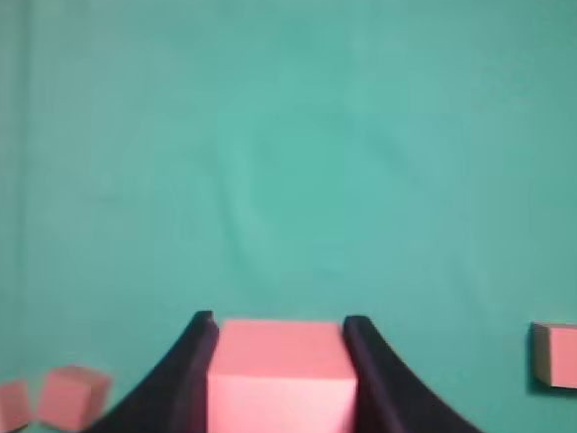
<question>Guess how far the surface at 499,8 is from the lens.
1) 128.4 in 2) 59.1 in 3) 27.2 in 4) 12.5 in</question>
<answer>4) 12.5 in</answer>
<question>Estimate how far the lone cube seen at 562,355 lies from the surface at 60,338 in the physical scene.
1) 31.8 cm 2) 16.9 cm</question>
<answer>1) 31.8 cm</answer>
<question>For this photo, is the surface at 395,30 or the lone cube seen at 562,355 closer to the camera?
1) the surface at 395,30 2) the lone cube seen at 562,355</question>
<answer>2) the lone cube seen at 562,355</answer>
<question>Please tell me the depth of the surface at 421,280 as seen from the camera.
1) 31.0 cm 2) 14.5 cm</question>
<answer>1) 31.0 cm</answer>
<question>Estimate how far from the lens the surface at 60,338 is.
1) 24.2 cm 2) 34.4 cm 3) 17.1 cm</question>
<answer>2) 34.4 cm</answer>
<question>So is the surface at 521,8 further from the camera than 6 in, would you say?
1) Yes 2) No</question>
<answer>1) Yes</answer>
